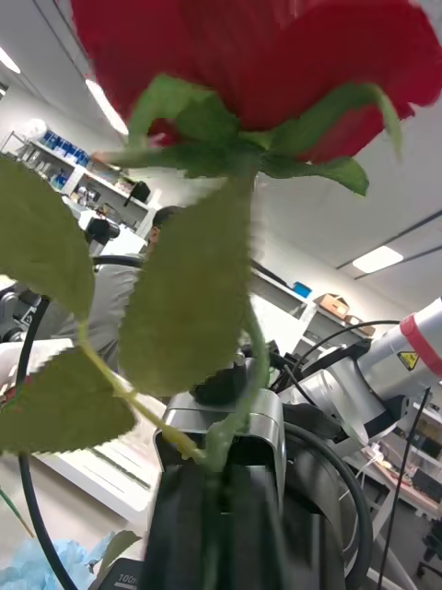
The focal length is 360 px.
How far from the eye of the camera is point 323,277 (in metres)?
5.326

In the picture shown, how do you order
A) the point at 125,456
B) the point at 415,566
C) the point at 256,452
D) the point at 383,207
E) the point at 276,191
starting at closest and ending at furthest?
the point at 256,452 < the point at 125,456 < the point at 415,566 < the point at 383,207 < the point at 276,191

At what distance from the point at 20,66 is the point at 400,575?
22.108 feet

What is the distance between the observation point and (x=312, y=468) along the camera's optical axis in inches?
7.67

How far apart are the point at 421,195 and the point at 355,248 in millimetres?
1508

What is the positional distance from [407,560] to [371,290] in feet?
10.801

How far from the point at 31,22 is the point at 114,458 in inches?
184.45

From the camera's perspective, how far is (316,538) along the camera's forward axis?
15.6 cm

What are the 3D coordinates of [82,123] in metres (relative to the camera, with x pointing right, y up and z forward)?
(-2.068, 2.612, 5.429)

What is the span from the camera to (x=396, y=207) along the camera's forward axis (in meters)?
3.318

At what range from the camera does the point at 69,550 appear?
1.113 ft

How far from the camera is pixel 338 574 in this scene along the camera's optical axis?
14.7cm

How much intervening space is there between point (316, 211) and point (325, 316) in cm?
145.7

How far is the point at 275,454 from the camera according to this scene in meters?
0.115

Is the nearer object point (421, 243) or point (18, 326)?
point (18, 326)

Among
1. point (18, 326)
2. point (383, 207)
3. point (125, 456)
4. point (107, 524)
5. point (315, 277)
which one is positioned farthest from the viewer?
point (315, 277)

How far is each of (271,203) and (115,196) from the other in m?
2.271

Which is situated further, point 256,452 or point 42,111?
point 42,111

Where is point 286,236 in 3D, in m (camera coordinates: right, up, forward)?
(0.991, 0.860, 5.285)

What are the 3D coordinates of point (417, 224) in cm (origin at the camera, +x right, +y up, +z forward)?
(186.9, 66.7, 337.5)

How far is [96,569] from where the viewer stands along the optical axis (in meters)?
0.358

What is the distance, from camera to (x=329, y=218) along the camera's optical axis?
4151 mm

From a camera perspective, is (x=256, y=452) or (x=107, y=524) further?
(x=107, y=524)
